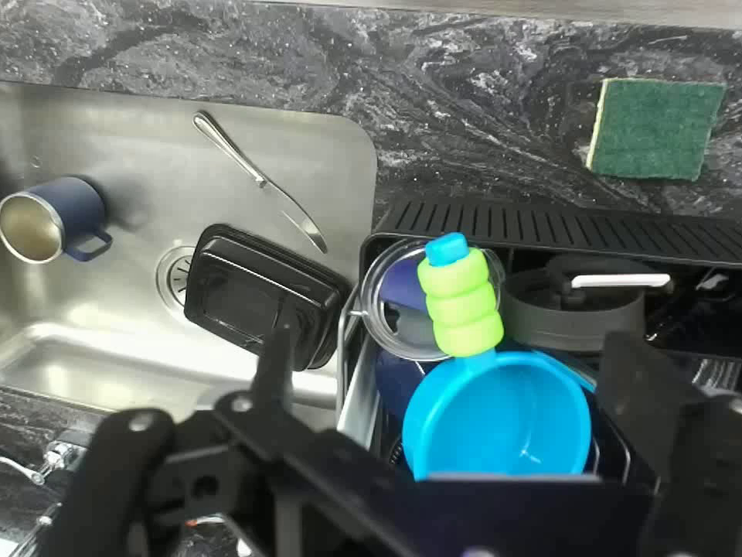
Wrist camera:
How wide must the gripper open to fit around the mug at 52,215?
About 83 millimeters, judging by the image.
